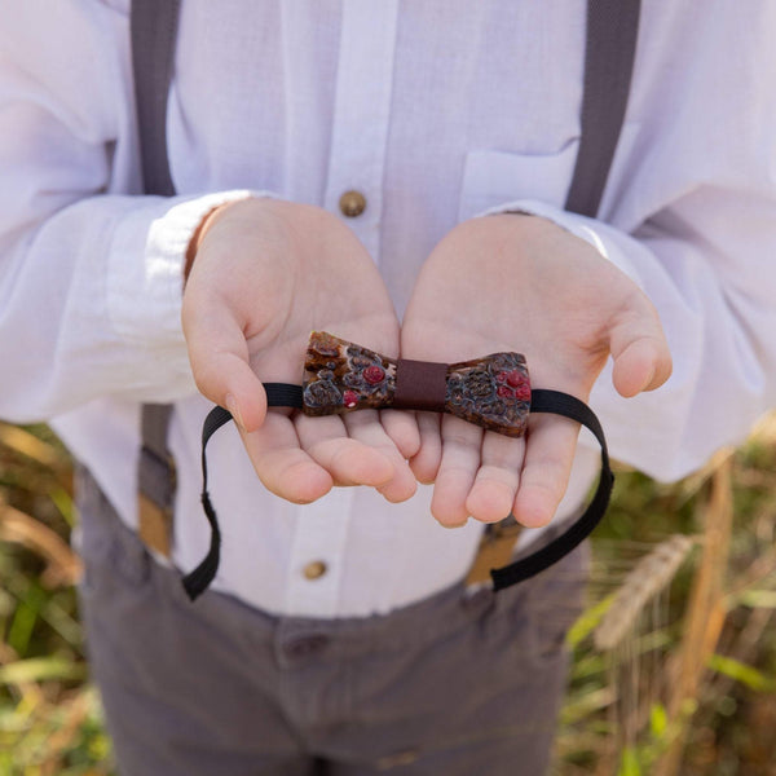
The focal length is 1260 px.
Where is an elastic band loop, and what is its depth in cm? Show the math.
Position in the image: (502, 573)
Opposite edges: (203, 495), (611, 488)
Size in pixels = √((611 - 203)² + (495 - 488)²) = 408 px
Actual size ≈ 13.9 cm
Distance from the camera = focal length · actual size / size in pixels = 1260 · 13.9 / 408 = 42.9 cm
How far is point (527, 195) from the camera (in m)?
0.493
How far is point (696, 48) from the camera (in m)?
0.470
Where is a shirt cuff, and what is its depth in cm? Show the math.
Position in the image: (155, 268)
Opposite edges: (127, 342), (183, 198)
Size in pixels = √((183 - 127)² + (342 - 198)²) = 155 px
Actual size ≈ 5.7 cm
Distance from the camera = focal length · actual size / size in pixels = 1260 · 5.7 / 155 = 46.3 cm
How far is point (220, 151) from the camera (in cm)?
48.7
